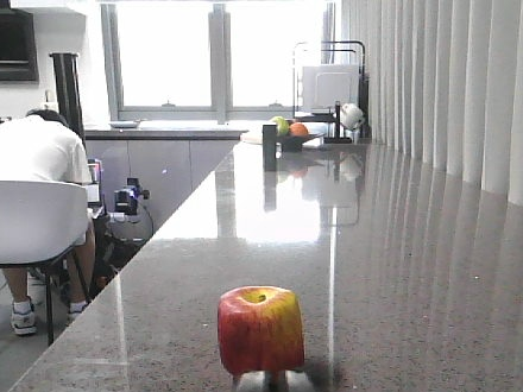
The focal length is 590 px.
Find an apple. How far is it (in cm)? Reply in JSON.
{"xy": [258, 317], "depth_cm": 41.7}
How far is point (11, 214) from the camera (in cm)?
222.0
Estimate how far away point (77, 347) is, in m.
0.518
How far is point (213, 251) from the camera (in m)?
0.848
